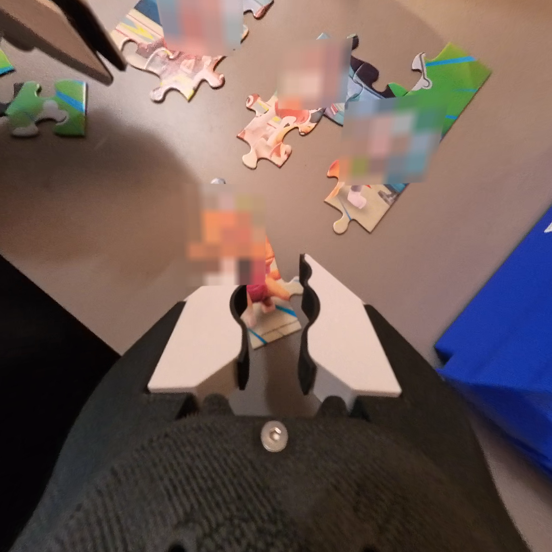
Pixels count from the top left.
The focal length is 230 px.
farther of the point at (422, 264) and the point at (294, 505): the point at (422, 264)
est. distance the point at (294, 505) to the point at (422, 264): 18.5 cm
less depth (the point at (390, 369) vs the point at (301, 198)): the point at (390, 369)
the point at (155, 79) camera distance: 19.1 cm
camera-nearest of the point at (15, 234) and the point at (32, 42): the point at (32, 42)
